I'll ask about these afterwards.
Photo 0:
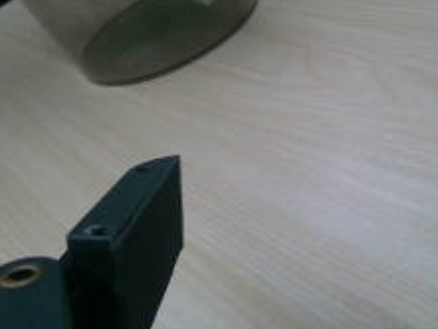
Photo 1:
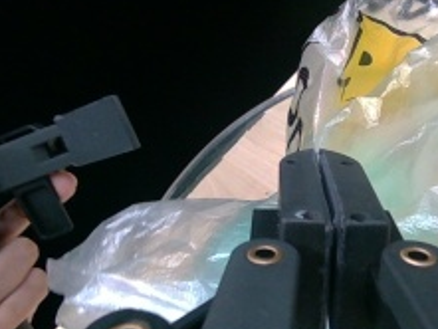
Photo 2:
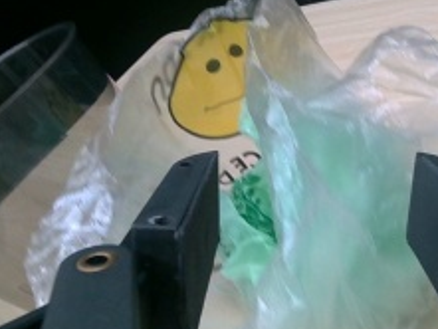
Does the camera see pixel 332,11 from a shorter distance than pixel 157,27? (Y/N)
Y.
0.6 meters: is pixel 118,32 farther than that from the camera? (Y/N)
Y.
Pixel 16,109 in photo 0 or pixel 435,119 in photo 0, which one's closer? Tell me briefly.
Looks like pixel 435,119 in photo 0.
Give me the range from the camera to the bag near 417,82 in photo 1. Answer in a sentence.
That's 0.151 meters.
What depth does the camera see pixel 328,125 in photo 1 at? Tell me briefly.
Depth: 0.151 meters.
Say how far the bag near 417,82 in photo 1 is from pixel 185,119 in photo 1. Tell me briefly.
Around 0.978 meters.
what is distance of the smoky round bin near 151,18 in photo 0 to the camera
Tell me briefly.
Somewhere near 0.252 meters.
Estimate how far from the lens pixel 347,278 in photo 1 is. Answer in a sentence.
I'd estimate 0.078 meters.
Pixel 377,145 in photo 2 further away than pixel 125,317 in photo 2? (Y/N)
Y.
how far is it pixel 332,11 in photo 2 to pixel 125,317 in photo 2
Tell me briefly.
approx 0.464 meters
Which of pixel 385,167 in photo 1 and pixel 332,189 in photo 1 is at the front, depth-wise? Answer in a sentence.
Pixel 332,189 in photo 1 is closest.
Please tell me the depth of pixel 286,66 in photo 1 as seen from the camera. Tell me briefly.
Approximately 1.202 meters.
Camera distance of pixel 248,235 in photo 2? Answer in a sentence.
I'd estimate 0.213 meters.
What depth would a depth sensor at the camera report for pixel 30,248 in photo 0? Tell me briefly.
0.208 meters, roughly.
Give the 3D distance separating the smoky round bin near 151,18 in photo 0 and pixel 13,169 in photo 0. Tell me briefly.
Best guess: 0.118 meters.
